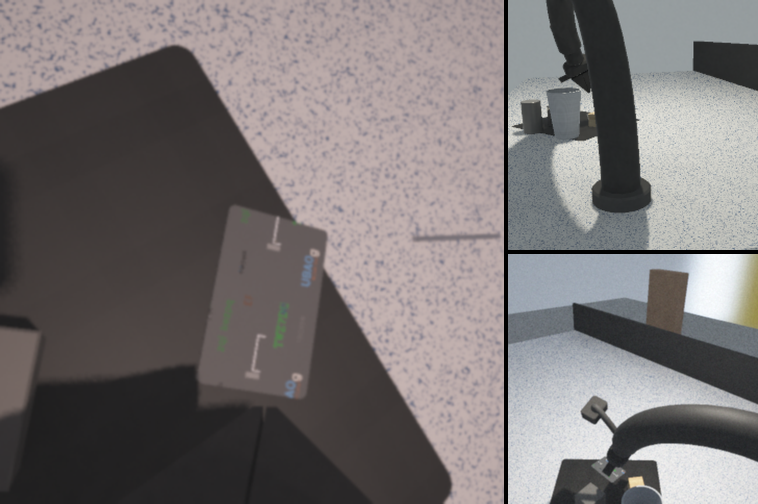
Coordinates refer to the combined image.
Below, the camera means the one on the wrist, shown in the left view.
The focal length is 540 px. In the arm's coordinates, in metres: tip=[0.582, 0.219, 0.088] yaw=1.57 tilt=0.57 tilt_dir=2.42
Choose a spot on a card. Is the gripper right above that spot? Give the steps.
Card: pixel (264, 305)
Where the gripper would land: (202, 405)
Gap right in the picture: about 0.027 m
Gap up in the picture: about 0.046 m
Picture right, in the arm's axes = (cos(yaw), sin(yaw)) = (cos(1.57), sin(1.57)) = (0.001, 1.000)
Picture up, in the arm's axes = (-sin(yaw), cos(yaw)) = (-1.000, 0.001)
Move = gap right * picture right + gap up * picture up = 0.027 * (0.001, 1.000) + 0.046 * (-1.000, 0.001) = (-0.046, 0.027) m
Target = tip + move = (0.582, 0.219) + (-0.046, 0.027) = (0.536, 0.246) m
Length of the move = sqrt((-0.046)^2 + 0.027^2) = 0.053 m
Lined up (within 0.02 m)? 0.053 >= 0.02, so no
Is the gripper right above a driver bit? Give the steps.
Driver bit: pixel (456, 237)
Where the gripper would land: (202, 405)
Gap right in the picture: about 0.145 m
Gap up in the picture: about 0.092 m
Picture right, in the arm's axes = (cos(yaw), sin(yaw)) = (cos(1.57), sin(1.57)) = (0.001, 1.000)
Picture up, in the arm's axes = (-sin(yaw), cos(yaw)) = (-1.000, 0.001)
Move = gap right * picture right + gap up * picture up = 0.145 * (0.001, 1.000) + 0.092 * (-1.000, 0.001) = (-0.092, 0.145) m
Target = tip + move = (0.582, 0.219) + (-0.092, 0.145) = (0.490, 0.364) m
Length of the move = sqrt((-0.092)^2 + 0.145^2) = 0.172 m
Lined up (within 0.02 m)? 0.172 >= 0.02, so no
